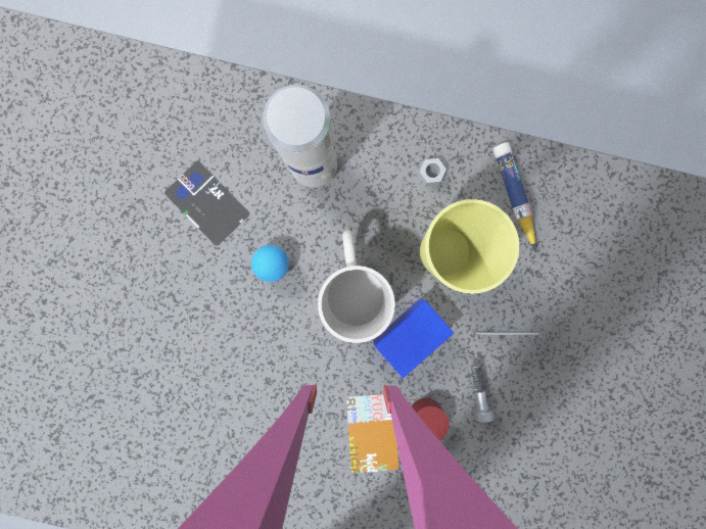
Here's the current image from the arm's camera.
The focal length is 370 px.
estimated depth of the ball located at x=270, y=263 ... 37.8 cm
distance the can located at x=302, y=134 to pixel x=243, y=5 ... 132.1 cm
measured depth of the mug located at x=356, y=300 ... 41.3 cm
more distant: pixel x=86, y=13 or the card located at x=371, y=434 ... pixel x=86, y=13
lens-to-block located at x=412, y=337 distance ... 38.1 cm
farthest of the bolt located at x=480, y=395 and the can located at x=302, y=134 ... the bolt
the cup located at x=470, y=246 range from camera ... 40.8 cm
